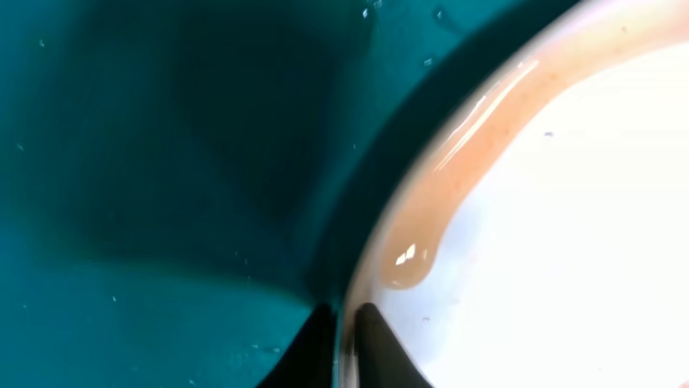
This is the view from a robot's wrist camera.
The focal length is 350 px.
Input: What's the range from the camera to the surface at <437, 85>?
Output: It's roughly 3.0 inches from the lens.
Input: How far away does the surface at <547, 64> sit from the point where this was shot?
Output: About 3.0 inches.
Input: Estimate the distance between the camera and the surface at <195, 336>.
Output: 3.9 inches.
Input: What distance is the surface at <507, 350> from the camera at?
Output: Somewhere near 4.4 inches.
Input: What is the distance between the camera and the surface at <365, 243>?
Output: Somewhere near 3.5 inches.
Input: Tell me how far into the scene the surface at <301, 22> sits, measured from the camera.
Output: 2.8 inches from the camera.
